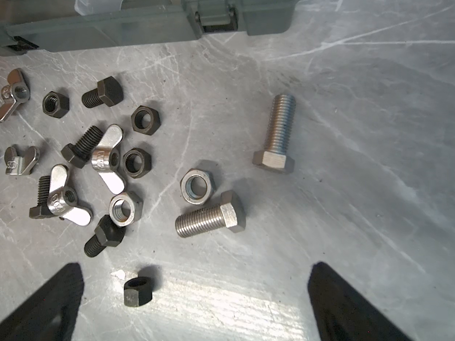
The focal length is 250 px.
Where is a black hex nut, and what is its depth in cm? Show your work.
Location: (138, 290)
Endpoints: (123, 292), (152, 292)
Size in pixels = 152 - 123 = 29 px
Real size ~ 2.1 cm
Distance = focal length * real size / size in pixels = 250 * 2.1 / 29 = 18.1 cm
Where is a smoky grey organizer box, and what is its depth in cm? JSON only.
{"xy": [137, 26], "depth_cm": 18.0}
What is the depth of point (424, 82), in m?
0.158
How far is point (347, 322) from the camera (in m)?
0.072
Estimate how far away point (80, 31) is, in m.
0.194
